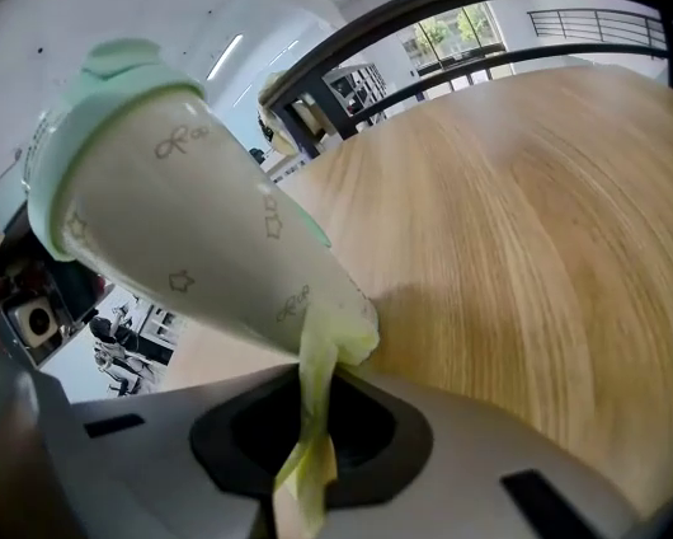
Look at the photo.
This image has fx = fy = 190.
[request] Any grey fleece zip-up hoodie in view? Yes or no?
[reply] no
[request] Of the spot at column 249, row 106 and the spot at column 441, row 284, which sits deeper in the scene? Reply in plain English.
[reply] Comparing the spot at column 249, row 106 with the spot at column 441, row 284, the object at greater depth is the spot at column 249, row 106.
